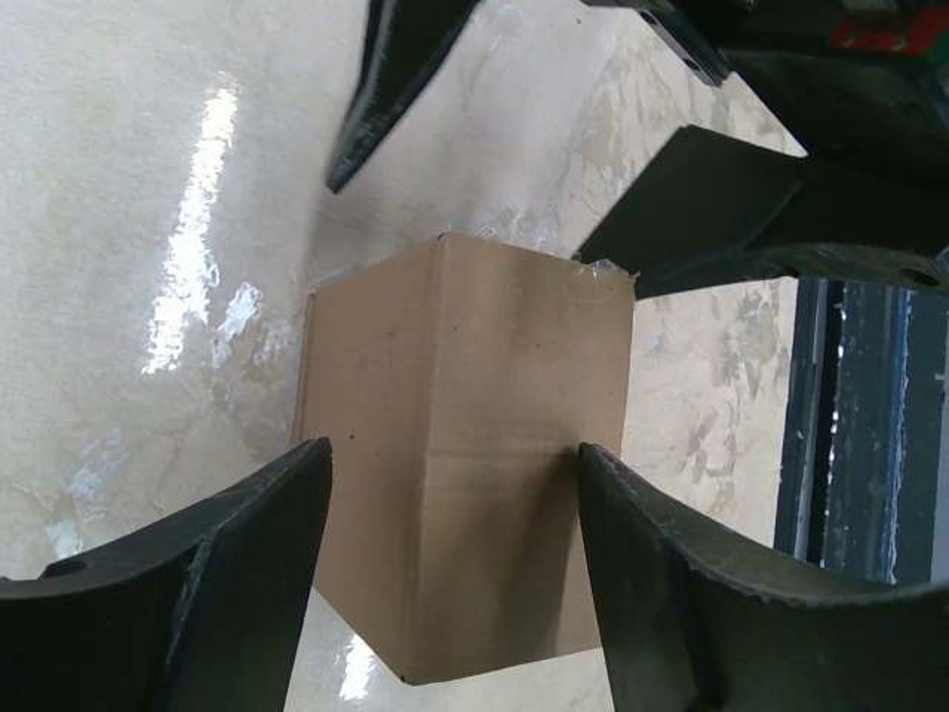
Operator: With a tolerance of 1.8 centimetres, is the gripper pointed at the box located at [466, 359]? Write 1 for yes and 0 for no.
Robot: 0
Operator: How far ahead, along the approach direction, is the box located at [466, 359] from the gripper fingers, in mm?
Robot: 8 millimetres.
